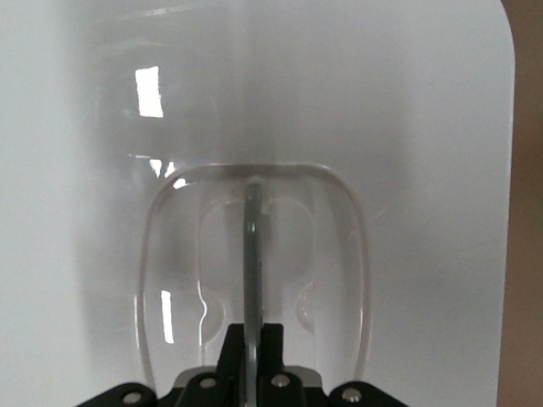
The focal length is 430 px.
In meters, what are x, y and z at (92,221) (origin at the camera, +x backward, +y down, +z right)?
(-0.195, 0.008, -0.081)

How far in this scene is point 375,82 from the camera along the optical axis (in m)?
0.19

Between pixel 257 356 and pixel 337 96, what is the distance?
116 mm

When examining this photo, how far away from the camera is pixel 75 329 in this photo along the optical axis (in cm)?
19.7

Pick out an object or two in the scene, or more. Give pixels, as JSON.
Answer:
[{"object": "thin clear handle", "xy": [252, 238]}]

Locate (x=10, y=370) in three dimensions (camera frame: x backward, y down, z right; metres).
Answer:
(-0.187, 0.071, -0.112)

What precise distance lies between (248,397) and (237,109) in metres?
0.12

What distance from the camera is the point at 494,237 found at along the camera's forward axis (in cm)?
20.7

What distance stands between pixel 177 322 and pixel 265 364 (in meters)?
0.09

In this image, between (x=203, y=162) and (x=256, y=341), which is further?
(x=203, y=162)

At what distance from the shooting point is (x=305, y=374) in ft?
0.42

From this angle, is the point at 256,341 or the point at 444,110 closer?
the point at 256,341

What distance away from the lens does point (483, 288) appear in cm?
21.1

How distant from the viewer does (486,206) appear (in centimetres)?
20.4

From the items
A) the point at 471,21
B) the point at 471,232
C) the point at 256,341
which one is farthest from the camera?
the point at 471,232

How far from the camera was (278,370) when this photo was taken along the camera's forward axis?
0.417 feet

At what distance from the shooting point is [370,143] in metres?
0.20

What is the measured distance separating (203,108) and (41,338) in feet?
0.41
